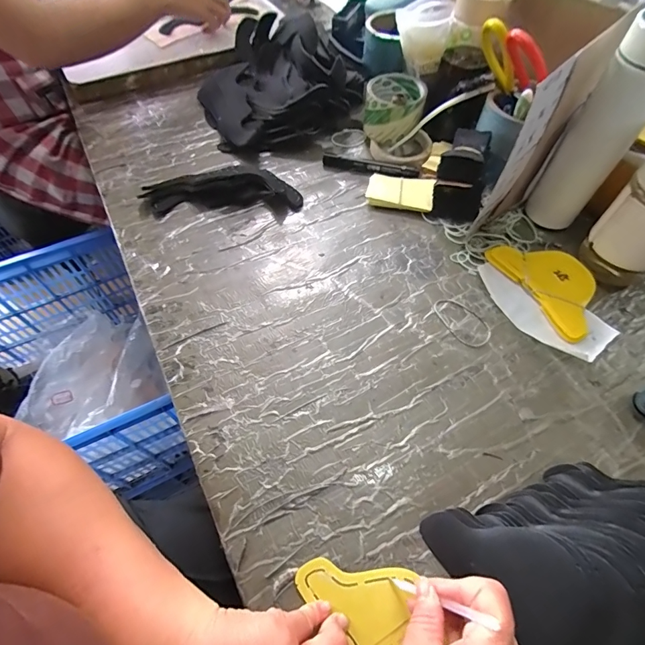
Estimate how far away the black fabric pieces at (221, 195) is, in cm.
53.9
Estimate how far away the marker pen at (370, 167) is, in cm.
58.4
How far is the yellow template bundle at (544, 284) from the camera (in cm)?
46.5
